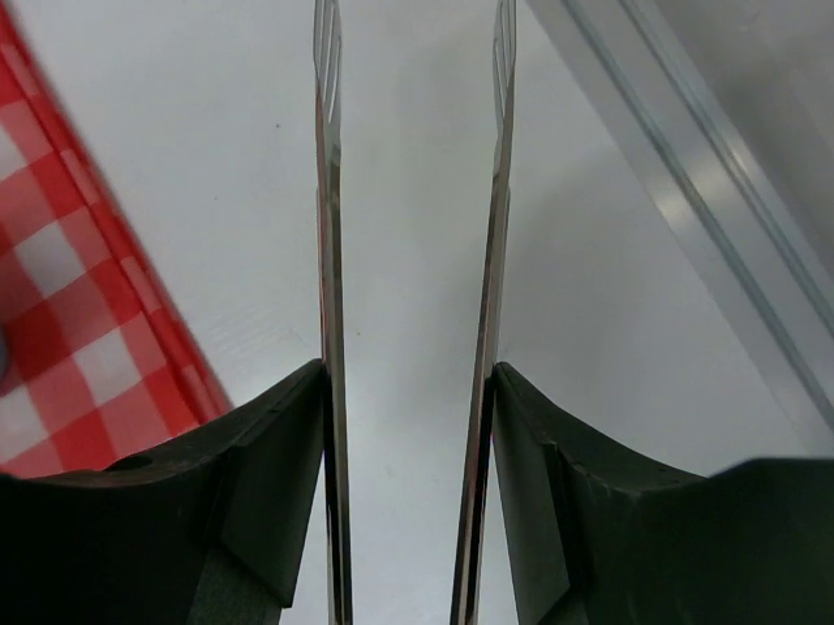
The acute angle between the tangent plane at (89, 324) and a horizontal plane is 3°.
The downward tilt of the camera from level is 87°.
